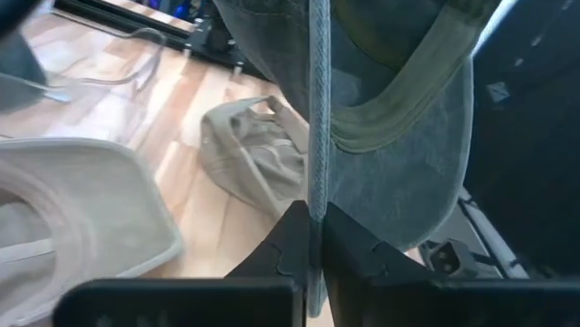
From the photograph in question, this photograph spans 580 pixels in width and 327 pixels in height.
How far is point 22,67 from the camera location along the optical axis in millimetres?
360

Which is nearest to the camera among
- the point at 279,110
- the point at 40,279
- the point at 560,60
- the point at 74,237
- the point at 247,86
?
the point at 40,279

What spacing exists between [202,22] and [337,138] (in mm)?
707

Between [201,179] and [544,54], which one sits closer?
[201,179]

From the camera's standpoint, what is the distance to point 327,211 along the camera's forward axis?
0.095 meters

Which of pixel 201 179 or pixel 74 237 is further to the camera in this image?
pixel 201 179

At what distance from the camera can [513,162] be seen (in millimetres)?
2201

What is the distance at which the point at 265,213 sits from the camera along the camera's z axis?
1.264 feet

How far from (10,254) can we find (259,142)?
305mm

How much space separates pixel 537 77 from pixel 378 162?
2691 millimetres

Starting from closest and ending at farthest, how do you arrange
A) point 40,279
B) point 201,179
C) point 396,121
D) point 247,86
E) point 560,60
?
point 396,121
point 40,279
point 201,179
point 247,86
point 560,60

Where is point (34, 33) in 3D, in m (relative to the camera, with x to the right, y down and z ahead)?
(-0.420, -0.215, 0.501)

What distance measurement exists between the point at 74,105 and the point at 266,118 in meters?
0.268

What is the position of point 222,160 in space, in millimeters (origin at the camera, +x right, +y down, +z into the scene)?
(-84, -4, 389)

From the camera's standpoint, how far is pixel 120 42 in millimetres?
584

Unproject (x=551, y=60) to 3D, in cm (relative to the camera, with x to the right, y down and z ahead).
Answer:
(176.1, -69.0, 208.4)

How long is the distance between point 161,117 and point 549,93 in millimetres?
2501

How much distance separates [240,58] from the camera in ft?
2.194

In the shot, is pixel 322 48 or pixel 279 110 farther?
pixel 279 110

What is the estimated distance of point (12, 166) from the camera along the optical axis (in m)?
0.260

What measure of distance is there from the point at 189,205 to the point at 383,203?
254 millimetres

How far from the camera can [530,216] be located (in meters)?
2.001

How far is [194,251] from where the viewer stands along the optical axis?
0.311m
